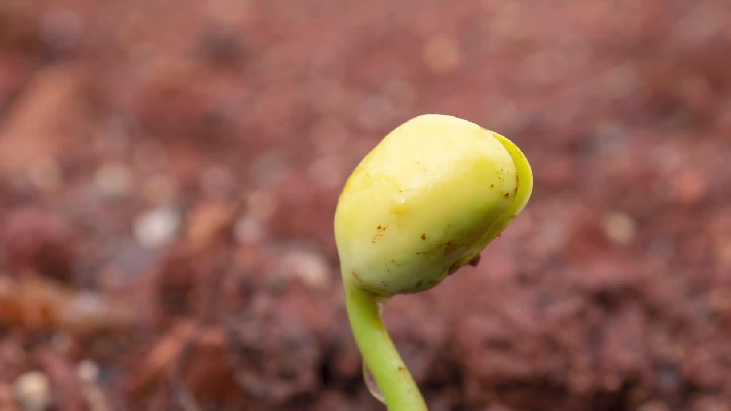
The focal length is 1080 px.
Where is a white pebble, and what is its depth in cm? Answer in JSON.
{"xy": [156, 226], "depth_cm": 12.3}
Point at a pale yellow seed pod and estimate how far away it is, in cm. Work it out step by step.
Position in the image: (427, 203)
Edges: (342, 268), (509, 140)
Apparent size = sqrt((509 - 342)^2 + (268 - 140)^2) = 210 px
Real size ≈ 1.4 cm
Depth = focal length * real size / apparent size = 1080 * 1.4 / 210 = 7.2 cm
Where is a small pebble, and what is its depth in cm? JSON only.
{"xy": [307, 268], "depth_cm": 11.1}
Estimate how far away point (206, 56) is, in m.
0.163
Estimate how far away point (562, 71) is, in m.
0.155
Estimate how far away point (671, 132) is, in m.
0.136
